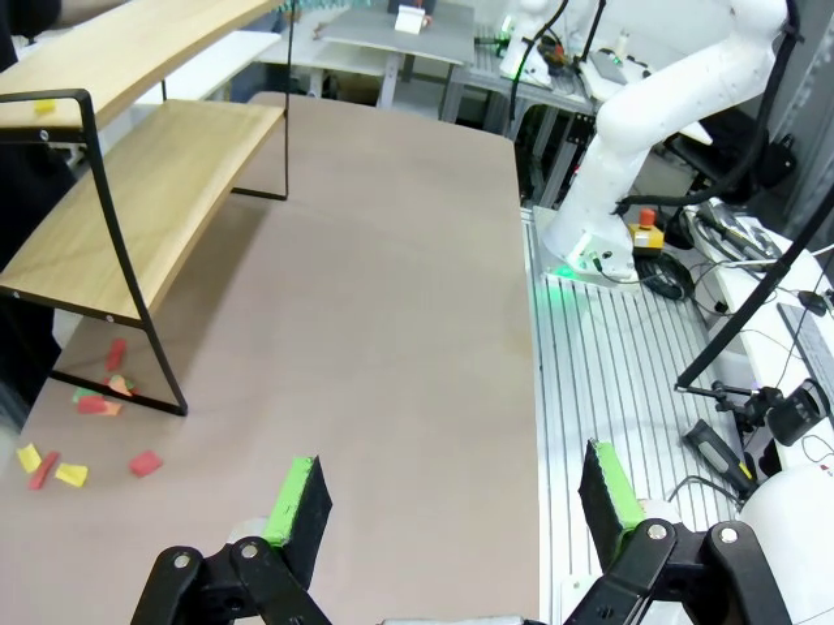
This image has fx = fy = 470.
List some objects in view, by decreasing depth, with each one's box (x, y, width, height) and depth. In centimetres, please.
1. gray keyboard: [778, 303, 56, 102]; 81.8 cm
2. black handheld tool: [684, 419, 73, 81]; 71.1 cm
3. red block: [106, 339, 20, 32]; 49.1 cm
4. orange block: [108, 375, 24, 21]; 45.6 cm
5. red block: [77, 396, 31, 18]; 43.6 cm
6. red block: [129, 451, 34, 27]; 41.5 cm
7. wooden two-tier shelf: [0, 0, 289, 415]; 38.2 cm
8. yellow block: [55, 464, 34, 23]; 38.1 cm
9. yellow block: [17, 443, 25, 31]; 37.5 cm
10. red block: [29, 451, 30, 39]; 36.3 cm
11. yellow block: [34, 99, 22, 17]; 21.2 cm

